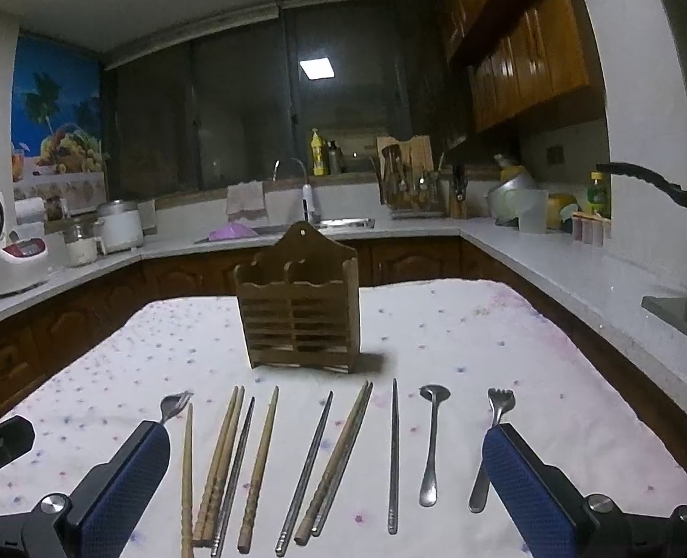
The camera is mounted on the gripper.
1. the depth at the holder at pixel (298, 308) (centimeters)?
approx. 45.2 centimetres
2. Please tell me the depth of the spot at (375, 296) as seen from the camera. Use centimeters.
approx. 74.2 centimetres
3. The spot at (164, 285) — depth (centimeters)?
approx. 160.6 centimetres
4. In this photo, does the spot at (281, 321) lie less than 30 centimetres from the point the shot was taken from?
no
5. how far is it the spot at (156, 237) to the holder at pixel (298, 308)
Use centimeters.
approx. 204.0 centimetres
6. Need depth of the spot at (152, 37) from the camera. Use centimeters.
approx. 194.9 centimetres
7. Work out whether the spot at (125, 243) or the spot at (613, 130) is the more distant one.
the spot at (125, 243)
